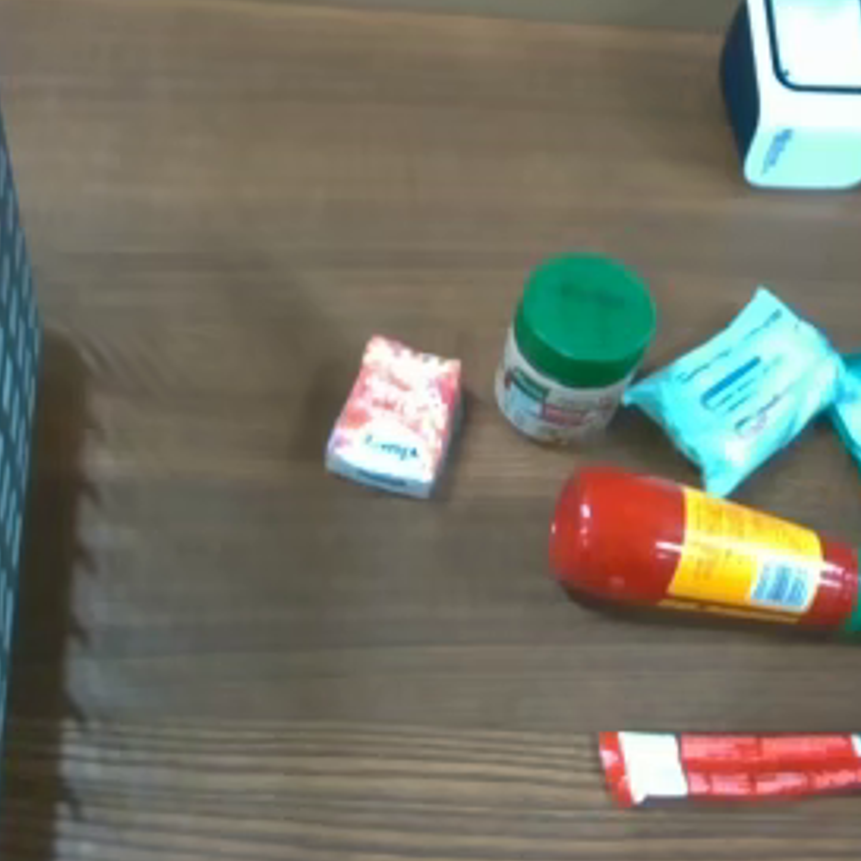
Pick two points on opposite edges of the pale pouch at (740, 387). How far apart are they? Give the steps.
Physical size ≈ 6.7 cm
Edge pixels: (703, 345), (786, 440)
Apparent size = √((786 - 703)² + (440 - 345)²) = 126 px
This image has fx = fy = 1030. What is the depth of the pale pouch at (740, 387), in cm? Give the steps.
Distance = focal length · physical size / apparent size = 1030 · 6.7 / 126 = 54.8 cm
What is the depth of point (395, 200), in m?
0.632
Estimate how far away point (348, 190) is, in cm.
63.3
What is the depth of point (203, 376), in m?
0.551
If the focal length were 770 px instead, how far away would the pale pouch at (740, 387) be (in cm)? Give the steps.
Distance = focal length · physical size / apparent size = 770 · 6.7 / 126 = 40.9 cm
